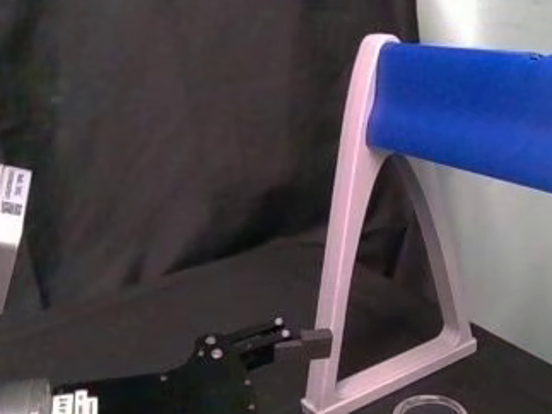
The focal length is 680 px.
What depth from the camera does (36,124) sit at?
0.706 metres

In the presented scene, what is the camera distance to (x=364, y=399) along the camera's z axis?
20.36 inches

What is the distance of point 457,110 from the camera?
390 millimetres

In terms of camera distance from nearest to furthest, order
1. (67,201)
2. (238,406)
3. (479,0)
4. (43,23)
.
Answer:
(238,406) < (43,23) < (67,201) < (479,0)

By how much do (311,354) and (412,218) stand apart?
54.8cm

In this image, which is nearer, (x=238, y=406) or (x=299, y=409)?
(x=238, y=406)

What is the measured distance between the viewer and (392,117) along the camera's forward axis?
1.437 ft

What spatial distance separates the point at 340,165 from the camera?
471mm

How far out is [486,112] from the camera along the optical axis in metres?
0.371

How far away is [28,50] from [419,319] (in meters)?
0.454

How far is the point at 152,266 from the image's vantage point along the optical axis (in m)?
0.793

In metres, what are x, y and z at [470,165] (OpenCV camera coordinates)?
(0.113, -0.025, 0.382)

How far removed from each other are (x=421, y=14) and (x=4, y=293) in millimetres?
876

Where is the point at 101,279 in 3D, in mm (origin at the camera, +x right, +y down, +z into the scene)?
(-189, 81, 775)

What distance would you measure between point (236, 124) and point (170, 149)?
3.16 inches

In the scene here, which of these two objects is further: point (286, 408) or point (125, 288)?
point (125, 288)

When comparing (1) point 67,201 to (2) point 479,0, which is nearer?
(1) point 67,201

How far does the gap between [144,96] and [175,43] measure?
6.4 centimetres

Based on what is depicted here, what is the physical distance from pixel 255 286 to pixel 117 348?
16.0 centimetres

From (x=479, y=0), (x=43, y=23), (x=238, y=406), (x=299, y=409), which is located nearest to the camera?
(x=238, y=406)

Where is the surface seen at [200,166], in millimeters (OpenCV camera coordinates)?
(-82, -44, 783)

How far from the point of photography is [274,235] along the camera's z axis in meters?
0.842

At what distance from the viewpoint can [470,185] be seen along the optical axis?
1006 mm
